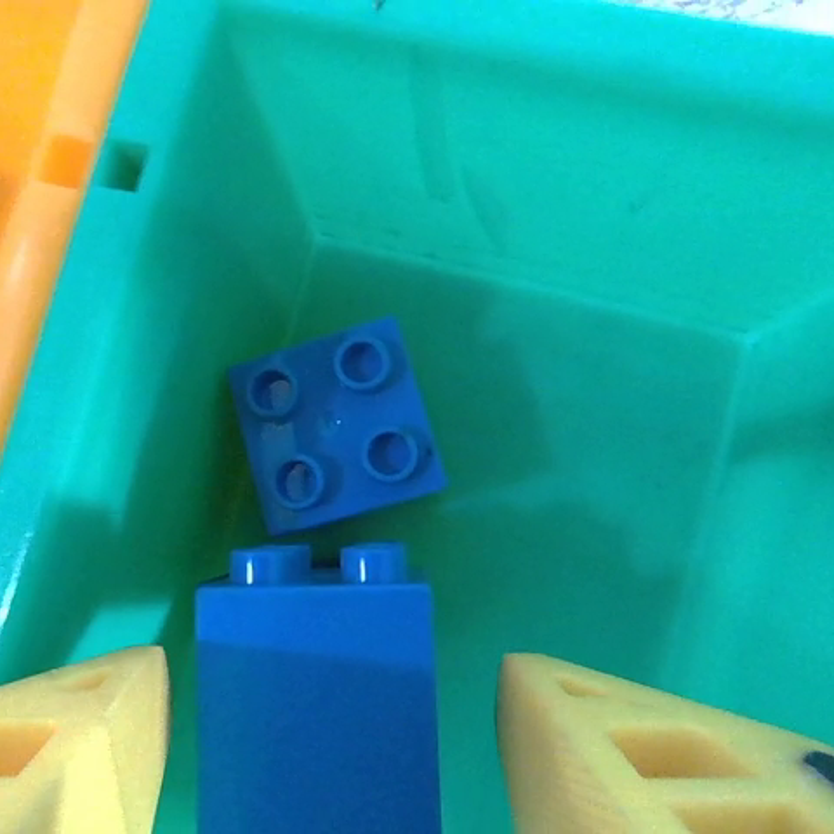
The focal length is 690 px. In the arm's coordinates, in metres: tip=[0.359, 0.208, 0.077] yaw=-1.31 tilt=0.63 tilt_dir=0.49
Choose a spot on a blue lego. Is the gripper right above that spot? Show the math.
Blue lego: at (317, 655)
Where the gripper would land: (334, 686)
Error right in the picture ≈ -0.001 m
Error up in the picture ≈ 0.004 m
Picture right, in the arm's axes = (cos(yaw), sin(yaw)) = (cos(-1.31), sin(-1.31)) = (0.258, -0.966)
Picture up, in the arm's axes = (-sin(yaw), cos(yaw)) = (0.966, 0.258)
Move = error right · picture right + error up · picture up = -0.001 · (0.258, -0.966) + 0.004 · (0.966, 0.258) = (0.004, 0.002) m
New position = tip + move = (0.359, 0.208) + (0.004, 0.002) = (0.363, 0.210) m
Length of the move = √(0.004² + 0.002²) = 0.004 m
Lined up (within 0.02 m)? 0.004 < 0.02, so yes
